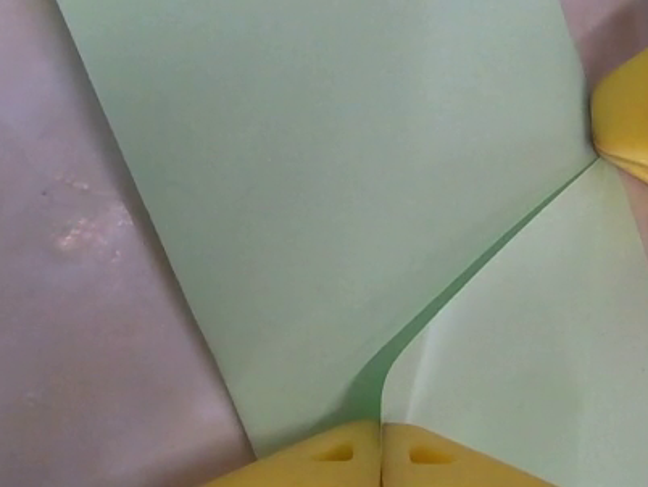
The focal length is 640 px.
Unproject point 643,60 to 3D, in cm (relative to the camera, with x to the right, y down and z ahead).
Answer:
(6.3, -3.6, 11.8)

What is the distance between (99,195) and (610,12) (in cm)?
11.9

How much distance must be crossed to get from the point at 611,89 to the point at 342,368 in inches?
3.17

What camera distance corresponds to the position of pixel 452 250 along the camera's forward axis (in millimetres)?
108

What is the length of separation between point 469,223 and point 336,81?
0.034 m

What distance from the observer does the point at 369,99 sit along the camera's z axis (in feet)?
0.338

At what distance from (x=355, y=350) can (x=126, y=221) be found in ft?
0.126

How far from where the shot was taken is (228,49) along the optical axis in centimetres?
9.1

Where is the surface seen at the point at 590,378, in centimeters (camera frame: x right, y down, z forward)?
(5.4, 2.7, 12.5)

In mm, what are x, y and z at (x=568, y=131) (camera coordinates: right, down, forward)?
(51, -23, 128)

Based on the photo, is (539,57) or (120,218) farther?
(539,57)

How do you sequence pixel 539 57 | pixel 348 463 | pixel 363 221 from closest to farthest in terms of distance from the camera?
pixel 348 463 → pixel 363 221 → pixel 539 57

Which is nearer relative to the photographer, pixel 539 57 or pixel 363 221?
pixel 363 221

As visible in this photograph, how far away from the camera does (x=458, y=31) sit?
114 mm

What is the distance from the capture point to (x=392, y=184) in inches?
4.08

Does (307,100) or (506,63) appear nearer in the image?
(307,100)

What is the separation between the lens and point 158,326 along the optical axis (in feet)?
0.275

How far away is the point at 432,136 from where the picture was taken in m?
0.109

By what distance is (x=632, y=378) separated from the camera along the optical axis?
132mm

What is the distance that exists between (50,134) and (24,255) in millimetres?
15

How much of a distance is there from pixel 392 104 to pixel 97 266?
0.175ft

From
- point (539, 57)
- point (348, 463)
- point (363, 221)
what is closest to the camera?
point (348, 463)

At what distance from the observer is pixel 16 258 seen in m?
0.076
